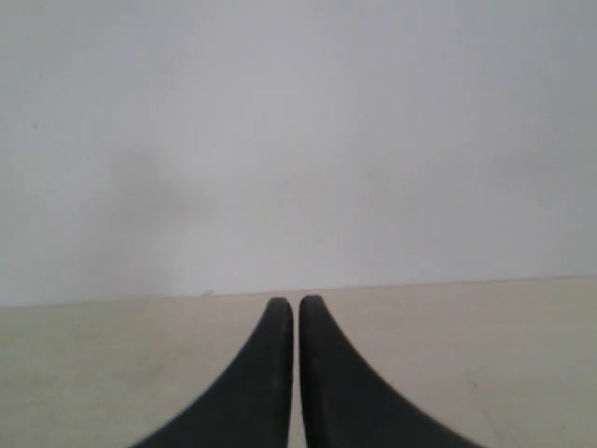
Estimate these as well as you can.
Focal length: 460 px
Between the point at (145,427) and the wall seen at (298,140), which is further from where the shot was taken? The wall seen at (298,140)
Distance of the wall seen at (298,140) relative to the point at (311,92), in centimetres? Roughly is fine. 7 centimetres
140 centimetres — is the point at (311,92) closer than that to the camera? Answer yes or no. Yes
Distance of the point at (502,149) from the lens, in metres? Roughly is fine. 0.64 metres
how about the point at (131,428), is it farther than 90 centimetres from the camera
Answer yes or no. No
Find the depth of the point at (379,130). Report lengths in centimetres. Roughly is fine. 64 centimetres
